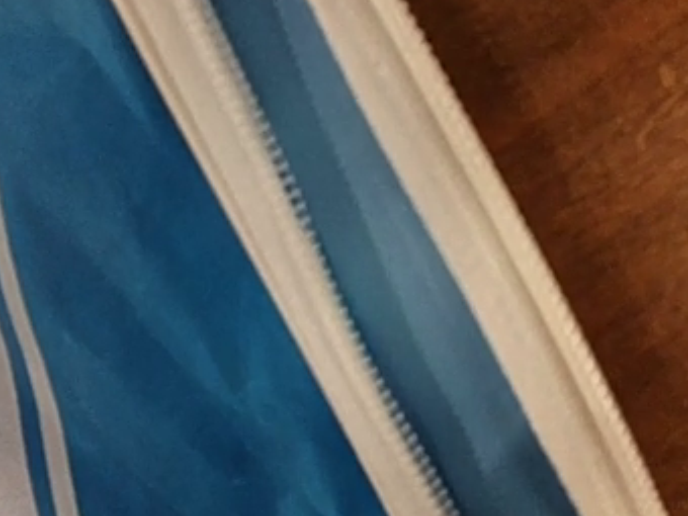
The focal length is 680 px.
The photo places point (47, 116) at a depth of 0.083 meters.
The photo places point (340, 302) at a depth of 0.077 meters.
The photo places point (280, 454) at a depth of 0.084 meters.
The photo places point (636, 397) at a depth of 0.078 meters.
